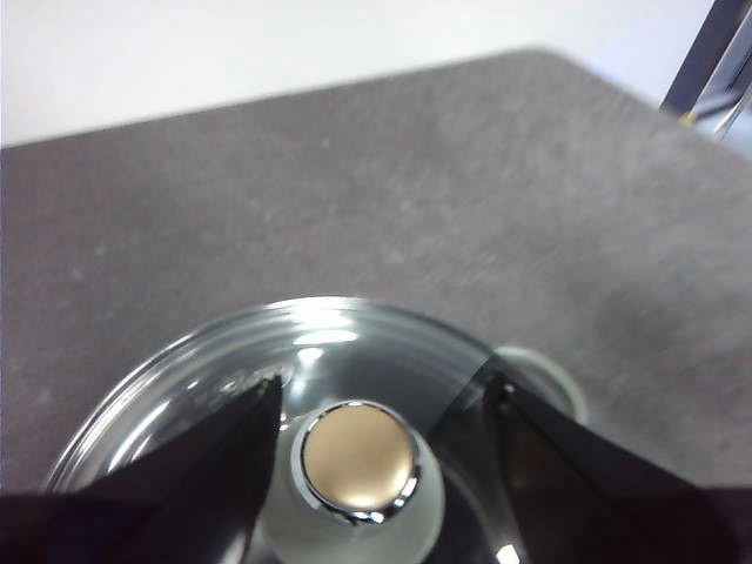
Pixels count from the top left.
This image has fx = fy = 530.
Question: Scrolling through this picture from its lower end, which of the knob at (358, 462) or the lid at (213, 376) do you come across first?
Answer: the knob

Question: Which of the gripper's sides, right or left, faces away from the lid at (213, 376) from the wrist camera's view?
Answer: right

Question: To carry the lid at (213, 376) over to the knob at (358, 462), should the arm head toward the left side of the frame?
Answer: no

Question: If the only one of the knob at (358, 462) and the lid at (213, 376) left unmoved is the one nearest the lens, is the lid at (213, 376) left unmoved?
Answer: no

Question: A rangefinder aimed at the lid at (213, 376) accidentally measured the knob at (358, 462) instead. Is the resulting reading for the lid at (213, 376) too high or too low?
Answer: too low

